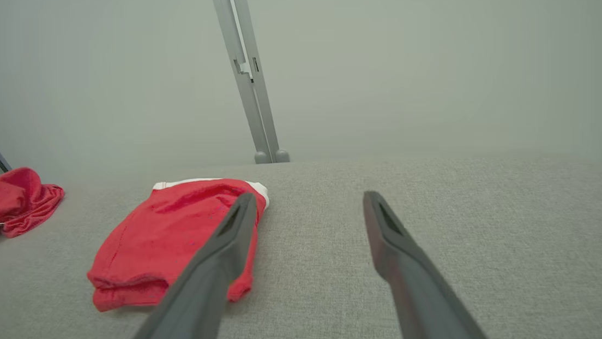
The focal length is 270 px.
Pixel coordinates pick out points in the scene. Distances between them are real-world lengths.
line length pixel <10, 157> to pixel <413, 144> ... 1.463 m
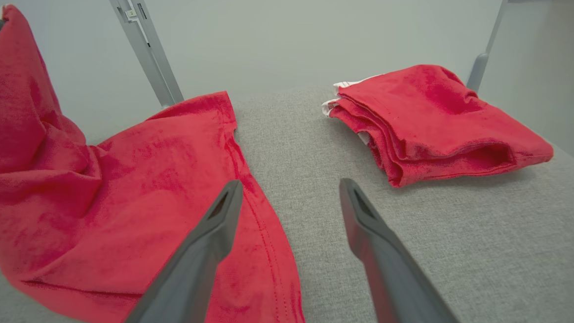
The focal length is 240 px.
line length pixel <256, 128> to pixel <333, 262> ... 0.196 m
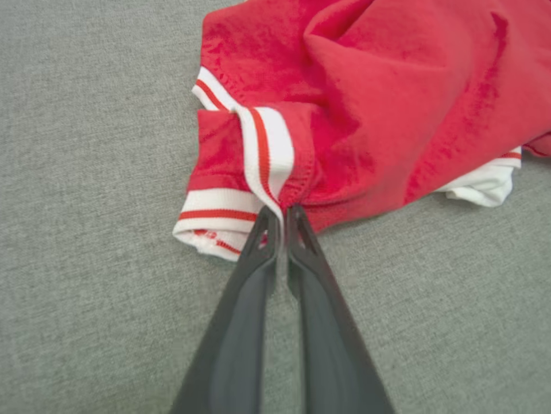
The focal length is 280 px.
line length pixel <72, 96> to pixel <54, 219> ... 0.070 m
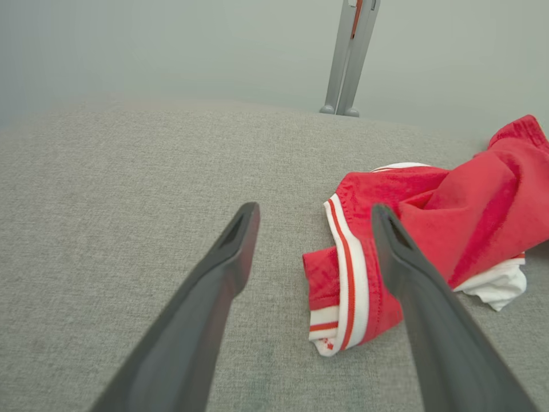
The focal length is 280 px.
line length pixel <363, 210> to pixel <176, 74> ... 0.643 m
